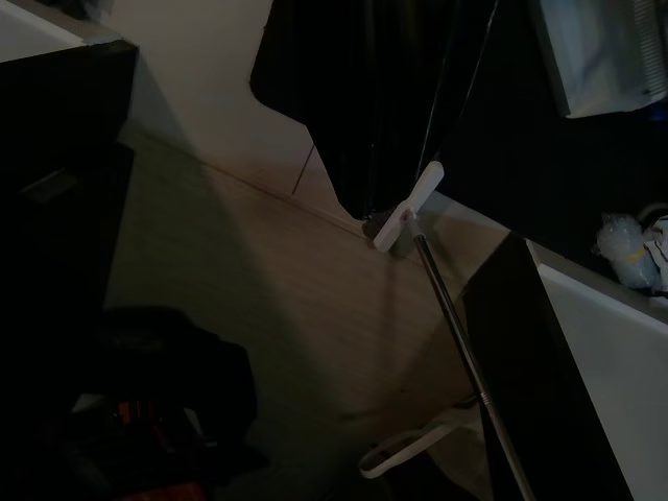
Input: For the log: distance between the point at x=414, y=313 and the point at x=248, y=217?
[A] 8 inches
[B] 17 inches
Output: B
Input: The point at x=248, y=217 — depth?
[A] 34 inches
[B] 17 inches
Output: A
Input: quick q: the point at x=414, y=313 under 90 inches from the cam?
[A] No
[B] Yes
Output: B
Input: How far off is the point at x=165, y=251 from whoever took this picture?
[A] 10 inches
[B] 38 inches
[C] 73 inches
[D] 19 inches
Output: B
